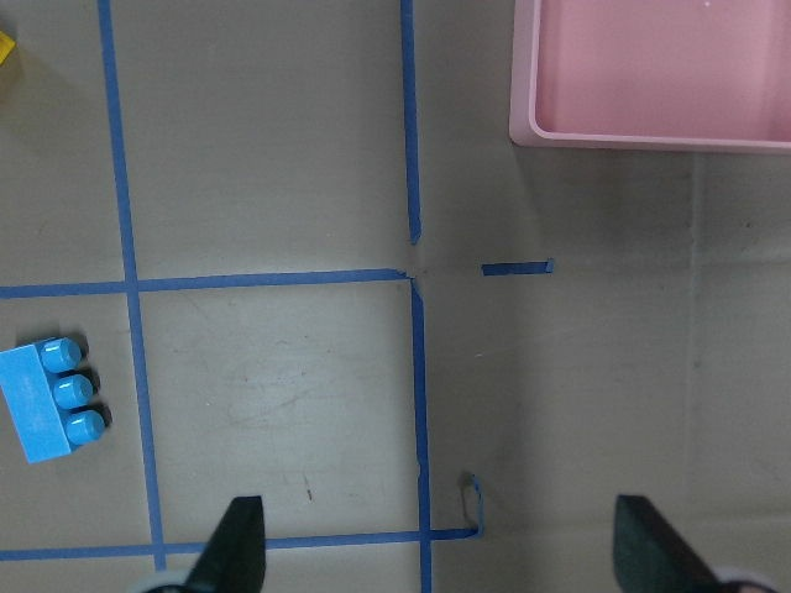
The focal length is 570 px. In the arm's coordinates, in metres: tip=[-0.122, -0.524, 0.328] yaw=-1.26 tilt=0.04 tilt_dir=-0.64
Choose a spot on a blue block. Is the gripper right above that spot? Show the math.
Blue block: at (52, 415)
Spot straight below the gripper: (402, 331)
Offset right in the image ≈ -0.289 m
Offset up in the image ≈ -0.059 m
Image right, in the arm's axes = (cos(yaw), sin(yaw)) = (cos(-1.26), sin(-1.26)) = (0.306, -0.952)
Image up, in the arm's axes = (-sin(yaw), cos(yaw)) = (0.952, 0.306)
Move = offset right × image right + offset up × image up = -0.289 × (0.306, -0.952) + (-0.059) × (0.952, 0.306) = (-0.145, 0.257) m
New position = tip + move = (-0.122, -0.524) + (-0.145, 0.257) = (-0.267, -0.267) m
Distance to move = √((-0.145)² + 0.257²) = 0.295 m
Lined up (within 0.02 m)? 0.295 ≥ 0.02, so no
